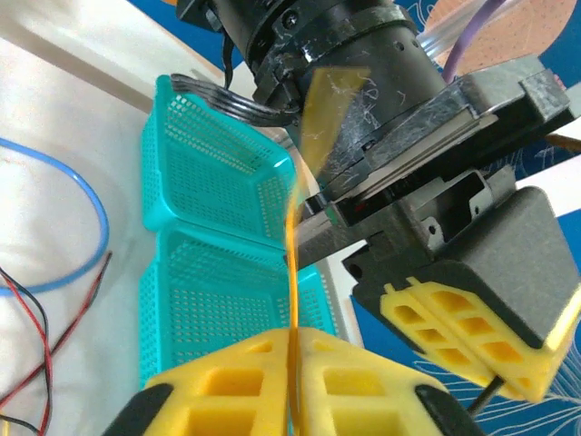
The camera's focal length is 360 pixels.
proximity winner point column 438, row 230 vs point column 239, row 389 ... point column 239, row 389
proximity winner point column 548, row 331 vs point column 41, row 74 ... point column 548, row 331
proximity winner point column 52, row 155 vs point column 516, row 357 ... point column 516, row 357
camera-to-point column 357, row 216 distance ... 11.6 centimetres
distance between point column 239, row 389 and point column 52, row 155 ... 50.9 centimetres
